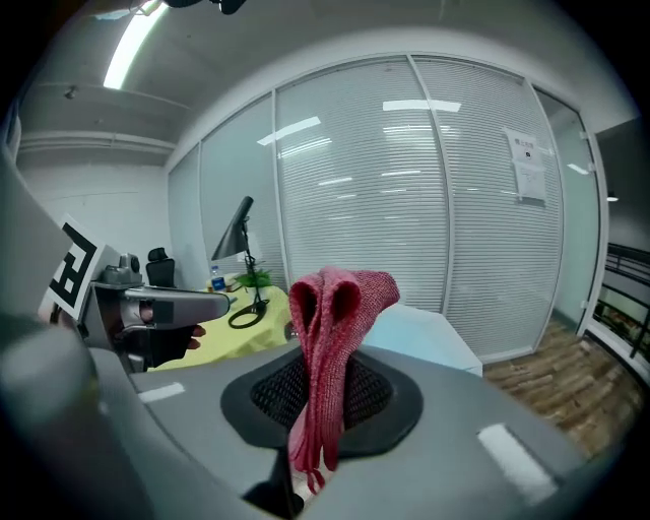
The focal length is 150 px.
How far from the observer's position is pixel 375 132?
78.1 centimetres

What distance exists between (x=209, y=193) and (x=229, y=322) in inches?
57.11

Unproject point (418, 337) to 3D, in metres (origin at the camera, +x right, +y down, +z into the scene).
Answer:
(0.424, 0.346, 0.592)

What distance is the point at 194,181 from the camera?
4.495 feet

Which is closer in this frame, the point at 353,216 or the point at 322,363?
the point at 322,363

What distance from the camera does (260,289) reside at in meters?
0.739

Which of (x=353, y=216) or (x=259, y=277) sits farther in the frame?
(x=353, y=216)

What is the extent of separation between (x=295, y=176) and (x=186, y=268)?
2089mm

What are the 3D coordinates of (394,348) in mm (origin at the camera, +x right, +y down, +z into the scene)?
(310, 393, 601)

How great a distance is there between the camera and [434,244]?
836 millimetres

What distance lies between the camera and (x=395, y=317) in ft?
2.396

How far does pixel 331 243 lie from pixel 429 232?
63.1 centimetres

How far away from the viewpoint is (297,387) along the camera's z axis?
7.4 cm

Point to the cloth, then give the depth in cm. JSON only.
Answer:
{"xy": [326, 355], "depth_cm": 7.3}

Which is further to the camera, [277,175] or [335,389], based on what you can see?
[277,175]

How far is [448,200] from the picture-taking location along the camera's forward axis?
748mm

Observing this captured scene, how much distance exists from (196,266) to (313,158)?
191.2cm

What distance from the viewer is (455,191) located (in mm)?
720
